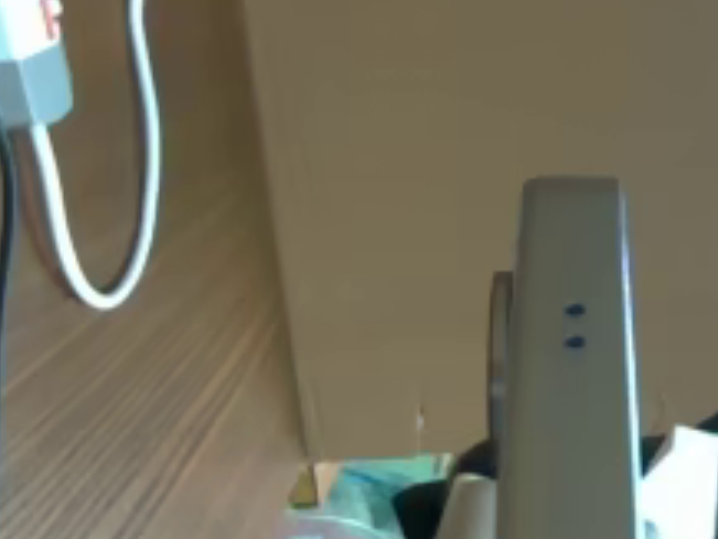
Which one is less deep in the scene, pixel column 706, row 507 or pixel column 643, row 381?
pixel column 706, row 507
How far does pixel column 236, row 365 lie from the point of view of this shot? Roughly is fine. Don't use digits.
eighty-five centimetres
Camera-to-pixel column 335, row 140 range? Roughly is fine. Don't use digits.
ninety-three centimetres
